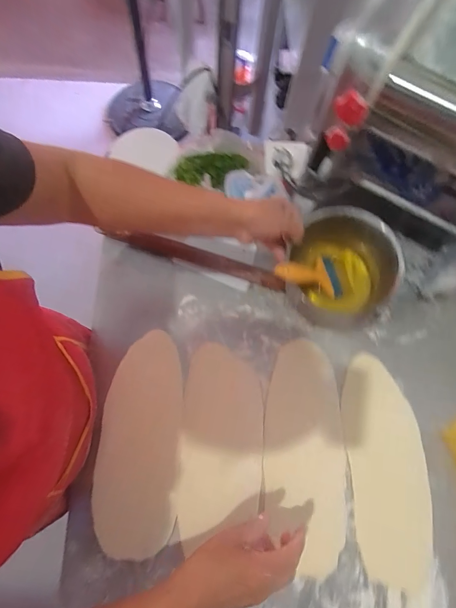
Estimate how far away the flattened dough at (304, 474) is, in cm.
54.6
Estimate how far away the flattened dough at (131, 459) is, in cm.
52.6
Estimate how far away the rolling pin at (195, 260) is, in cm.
62.4
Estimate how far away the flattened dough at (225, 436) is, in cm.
53.4
